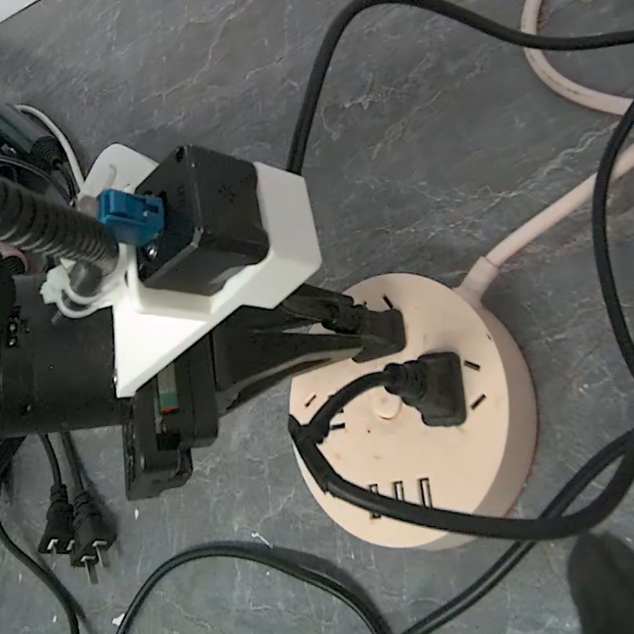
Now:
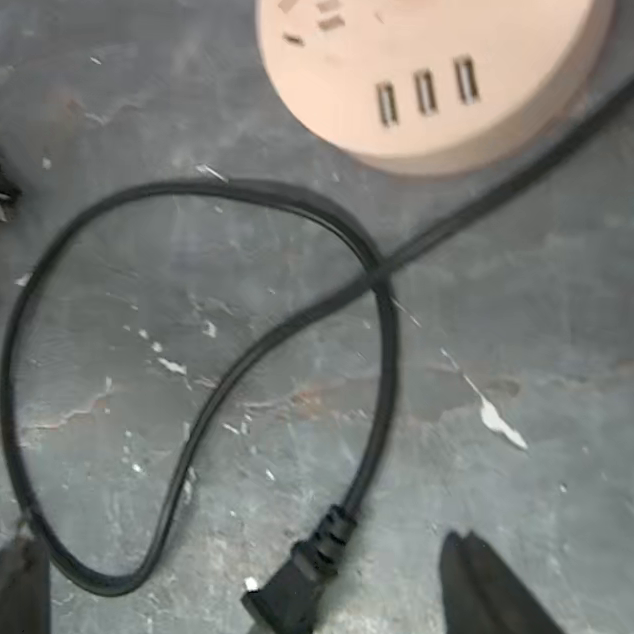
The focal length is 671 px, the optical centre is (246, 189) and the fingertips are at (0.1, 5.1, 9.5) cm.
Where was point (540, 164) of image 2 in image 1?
[496, 569]
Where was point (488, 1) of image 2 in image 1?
[438, 436]
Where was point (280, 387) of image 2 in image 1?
out of view
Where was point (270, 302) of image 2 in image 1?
out of view
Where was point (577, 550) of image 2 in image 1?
out of view
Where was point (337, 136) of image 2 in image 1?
[348, 524]
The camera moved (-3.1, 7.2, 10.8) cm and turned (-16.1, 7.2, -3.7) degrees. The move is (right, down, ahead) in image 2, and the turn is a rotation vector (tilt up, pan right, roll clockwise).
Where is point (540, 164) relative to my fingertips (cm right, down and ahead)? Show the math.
In image 1: (496, 569)
Lens distortion: small, but non-square pixels can throw off triangulation
Depth by eye ≈ 20.4 cm
Right of the camera = (x - centre x) * depth / focal length = (540 - 246) * 20.4 / 671 = 8.9 cm
Down from the camera = (y - centre y) * depth / focal length = (164 - 189) * 20.4 / 671 = -0.8 cm
From the fingertips = (right, down, depth) - fingertips = (8.9, -0.8, 20.4) - (0.1, 5.1, 9.5) = (8.8, -5.9, 10.9) cm
Between the fingers? no
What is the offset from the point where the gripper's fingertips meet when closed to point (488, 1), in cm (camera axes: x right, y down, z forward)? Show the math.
In image 1: (438, 436)
Lens distortion: small, but non-square pixels can throw off triangulation
Depth by eye ≈ 19.2 cm
Right of the camera ≈ 6.9 cm
Down from the camera ≈ -5.0 cm
From the fingertips = (right, down, depth) - fingertips = (6.9, -5.0, 19.2) - (0.1, 5.1, 9.5) = (6.8, -10.1, 9.7) cm
Between the fingers? no
